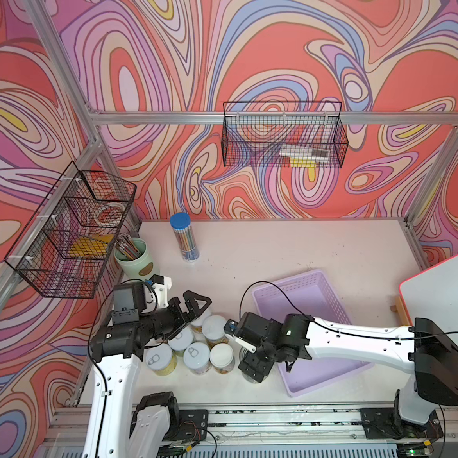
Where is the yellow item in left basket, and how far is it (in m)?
(92, 246), 0.727 m
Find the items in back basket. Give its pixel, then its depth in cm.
(300, 156), 92.2 cm
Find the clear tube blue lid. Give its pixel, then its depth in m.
(181, 222), 0.950 m
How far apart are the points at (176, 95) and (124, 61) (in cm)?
15.5
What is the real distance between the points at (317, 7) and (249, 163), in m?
0.489
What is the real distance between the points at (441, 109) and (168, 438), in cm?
123.3
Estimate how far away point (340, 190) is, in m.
1.157
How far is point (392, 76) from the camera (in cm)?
83.9
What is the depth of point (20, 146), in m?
0.664
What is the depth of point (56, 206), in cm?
73.1
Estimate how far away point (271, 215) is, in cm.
125.7
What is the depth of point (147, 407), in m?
0.640
